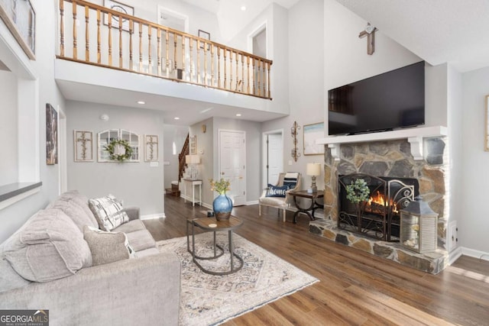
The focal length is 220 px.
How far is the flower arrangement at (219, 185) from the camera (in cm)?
285.5
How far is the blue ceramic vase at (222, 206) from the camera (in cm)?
274.0
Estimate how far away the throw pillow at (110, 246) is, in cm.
144.2
